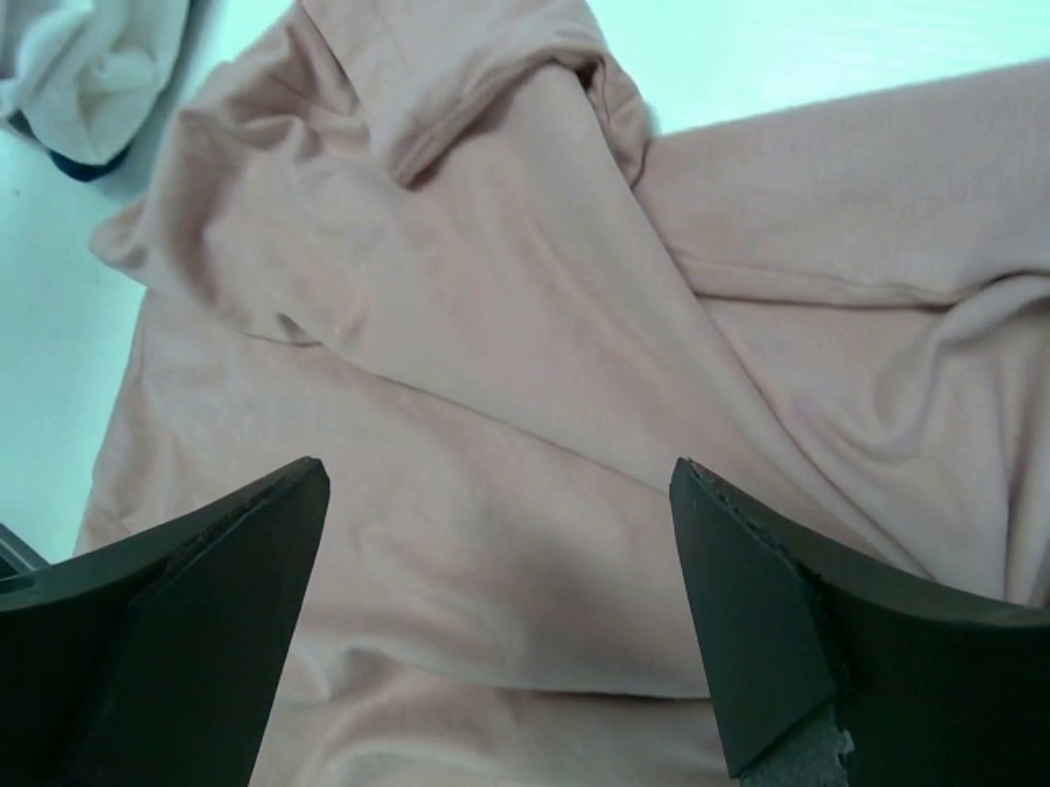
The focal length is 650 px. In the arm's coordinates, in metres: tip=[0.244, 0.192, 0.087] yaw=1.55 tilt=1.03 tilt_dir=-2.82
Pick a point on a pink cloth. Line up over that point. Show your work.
Pink cloth: at (494, 377)
Going straight down, the gripper lands at: (611, 464)
Gap right in the image ≈ -0.045 m
Gap up in the image ≈ 0.030 m
Image right, in the arm's axes = (cos(yaw), sin(yaw)) = (cos(1.55), sin(1.55)) = (0.021, 1.000)
Image up, in the arm's axes = (-sin(yaw), cos(yaw)) = (-1.000, 0.021)
Move = gap right · image right + gap up · image up = -0.045 · (0.021, 1.000) + 0.030 · (-1.000, 0.021) = (-0.031, -0.044) m
Target = tip + move = (0.244, 0.192) + (-0.031, -0.044) = (0.213, 0.148) m
Length of the move = √((-0.031)² + (-0.044)²) = 0.054 m
Lined up to begin with (within 0.02 m)? 0.054 ≥ 0.02, so no
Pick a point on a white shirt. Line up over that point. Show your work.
White shirt: at (82, 74)
Going straight down, the gripper lands at: (611, 464)
Gap right in the image ≈ -0.239 m
Gap up in the image ≈ 0.174 m
Image right, in the arm's axes = (cos(yaw), sin(yaw)) = (cos(1.55), sin(1.55)) = (0.021, 1.000)
Image up, in the arm's axes = (-sin(yaw), cos(yaw)) = (-1.000, 0.021)
Move = gap right · image right + gap up · image up = -0.239 · (0.021, 1.000) + 0.174 · (-1.000, 0.021) = (-0.179, -0.235) m
Target = tip + move = (0.244, 0.192) + (-0.179, -0.235) = (0.065, -0.043) m
Length of the move = √((-0.179)² + (-0.235)²) = 0.295 m
Lined up to begin with (within 0.02 m)? 0.295 ≥ 0.02, so no
